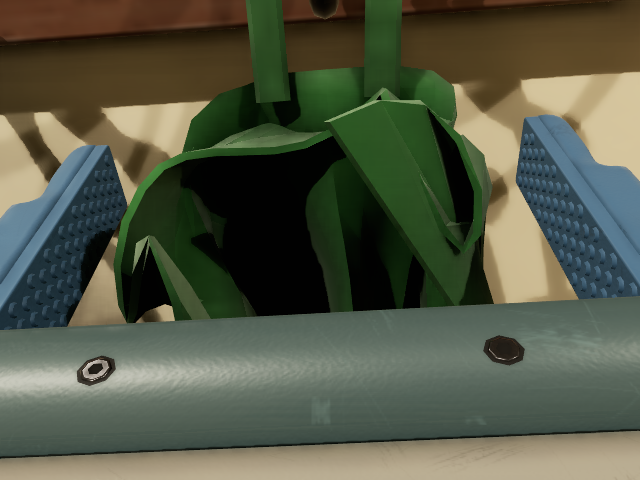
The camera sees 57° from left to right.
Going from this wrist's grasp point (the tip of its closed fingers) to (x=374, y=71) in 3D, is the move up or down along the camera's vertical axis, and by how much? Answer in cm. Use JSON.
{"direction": "up", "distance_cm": 1.8}

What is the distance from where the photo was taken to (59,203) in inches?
5.29

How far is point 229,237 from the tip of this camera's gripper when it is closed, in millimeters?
35

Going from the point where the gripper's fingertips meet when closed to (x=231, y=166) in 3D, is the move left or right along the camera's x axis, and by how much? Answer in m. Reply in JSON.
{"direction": "left", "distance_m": 0.024}

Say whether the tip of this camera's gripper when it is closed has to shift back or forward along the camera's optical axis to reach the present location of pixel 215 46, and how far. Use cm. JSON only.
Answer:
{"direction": "forward", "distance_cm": 5.3}

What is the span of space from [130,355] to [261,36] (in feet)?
0.289

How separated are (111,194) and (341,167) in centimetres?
6.3

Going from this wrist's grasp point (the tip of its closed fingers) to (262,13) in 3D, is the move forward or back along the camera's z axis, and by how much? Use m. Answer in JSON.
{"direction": "back", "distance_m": 0.027}

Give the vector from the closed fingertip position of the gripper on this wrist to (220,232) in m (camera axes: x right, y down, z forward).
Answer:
(-0.027, 0.019, 0.005)

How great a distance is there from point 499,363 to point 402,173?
56 mm

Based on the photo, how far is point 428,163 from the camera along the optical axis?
4.79 inches

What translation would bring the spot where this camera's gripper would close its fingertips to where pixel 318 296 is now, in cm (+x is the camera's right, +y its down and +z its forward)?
(0.1, 4.0, 3.3)

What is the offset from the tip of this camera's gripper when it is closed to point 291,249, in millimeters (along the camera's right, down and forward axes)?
(-8, 24, 23)

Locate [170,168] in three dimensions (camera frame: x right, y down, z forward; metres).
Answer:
(-0.032, -0.015, 0.126)

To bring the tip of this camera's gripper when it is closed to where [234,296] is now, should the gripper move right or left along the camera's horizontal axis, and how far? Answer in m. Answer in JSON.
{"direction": "left", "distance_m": 0.021}

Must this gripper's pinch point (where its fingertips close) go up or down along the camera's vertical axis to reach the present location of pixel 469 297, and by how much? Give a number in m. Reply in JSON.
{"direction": "down", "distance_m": 0.035}

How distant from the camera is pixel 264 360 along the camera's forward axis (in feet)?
0.238

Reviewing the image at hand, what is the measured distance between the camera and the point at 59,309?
125 mm

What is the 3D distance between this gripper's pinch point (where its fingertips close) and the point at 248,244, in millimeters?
35

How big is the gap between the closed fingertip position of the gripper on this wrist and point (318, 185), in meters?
0.013
